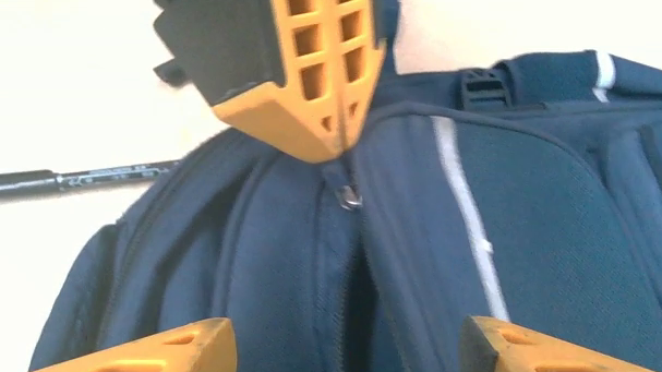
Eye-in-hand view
Only counting the approach direction, the black pen at pixel (x=27, y=182) is forward of the fingertip plane by 0.127 m.
The fingertips would draw level with the bag at pixel (x=301, y=261) after a forward move of 0.054 m.
Lining my fingers up with the bag at pixel (x=301, y=261) takes a sideways move of 0.017 m to the left.
The arm's lateral step to align the jaws with the black pen at pixel (x=27, y=182) is 0.168 m to the left.
